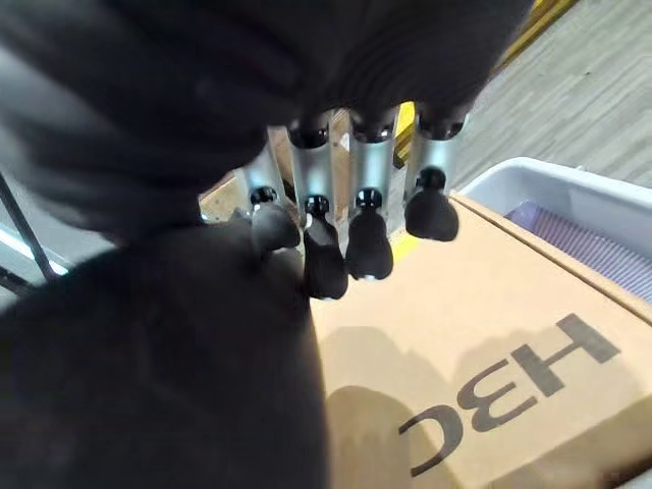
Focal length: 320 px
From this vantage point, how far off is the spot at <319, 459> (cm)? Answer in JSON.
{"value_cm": 9.8}
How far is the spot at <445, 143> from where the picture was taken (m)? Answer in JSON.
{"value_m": 0.105}
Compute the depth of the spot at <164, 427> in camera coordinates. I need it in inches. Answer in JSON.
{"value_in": 2.7}
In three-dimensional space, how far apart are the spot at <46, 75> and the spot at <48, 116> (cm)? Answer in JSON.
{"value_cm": 0.7}
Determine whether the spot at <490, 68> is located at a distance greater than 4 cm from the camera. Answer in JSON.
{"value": true}
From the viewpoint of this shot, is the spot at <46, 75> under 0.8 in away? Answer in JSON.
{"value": false}
